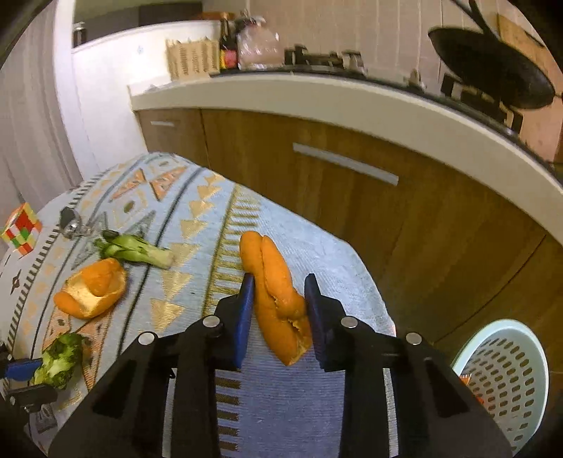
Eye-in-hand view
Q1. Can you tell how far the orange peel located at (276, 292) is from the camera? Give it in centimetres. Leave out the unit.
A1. 10.5

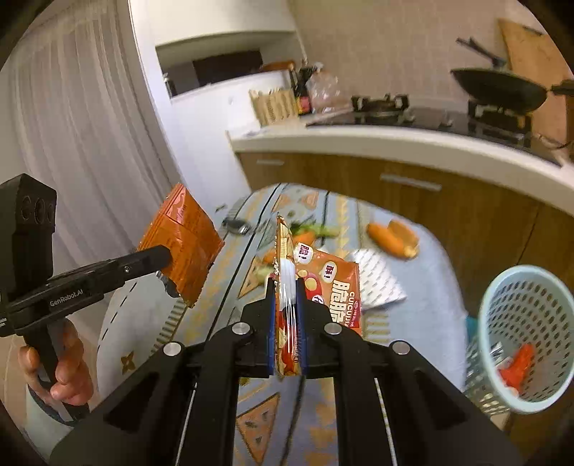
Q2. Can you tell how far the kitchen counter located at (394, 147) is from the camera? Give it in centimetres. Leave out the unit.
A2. 37.9

